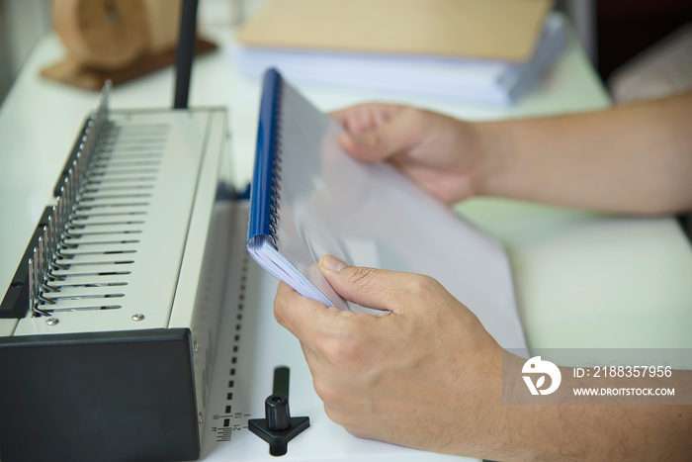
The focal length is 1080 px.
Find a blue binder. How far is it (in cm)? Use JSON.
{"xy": [360, 218], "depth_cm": 67.2}
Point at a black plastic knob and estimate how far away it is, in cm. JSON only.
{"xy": [278, 424], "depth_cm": 57.7}
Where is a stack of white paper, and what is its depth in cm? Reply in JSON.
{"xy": [412, 69], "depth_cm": 100.1}
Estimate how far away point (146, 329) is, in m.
0.540
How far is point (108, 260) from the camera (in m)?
0.589
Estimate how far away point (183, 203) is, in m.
0.642
